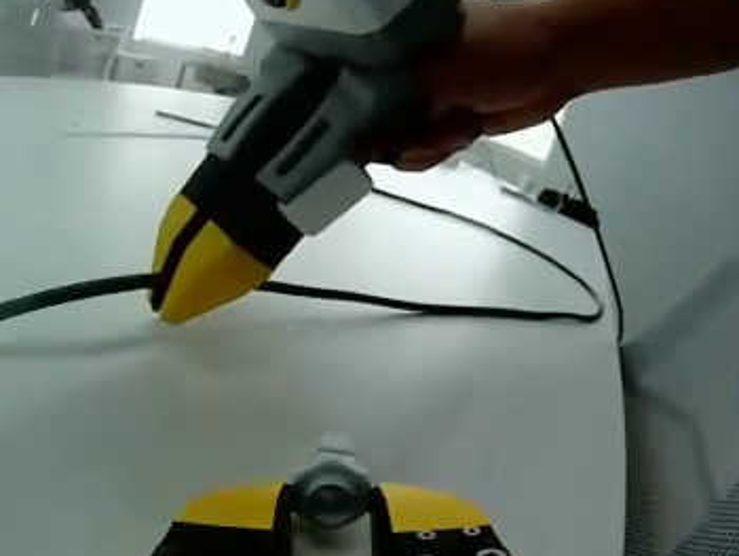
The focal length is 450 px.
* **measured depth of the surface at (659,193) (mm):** 2091
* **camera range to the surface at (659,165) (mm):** 2065
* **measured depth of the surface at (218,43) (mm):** 3525
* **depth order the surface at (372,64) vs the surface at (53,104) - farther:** surface at (53,104)
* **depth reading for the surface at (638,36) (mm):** 154
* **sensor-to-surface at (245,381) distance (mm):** 172
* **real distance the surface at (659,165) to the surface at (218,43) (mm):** 3650
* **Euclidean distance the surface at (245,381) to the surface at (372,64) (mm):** 132
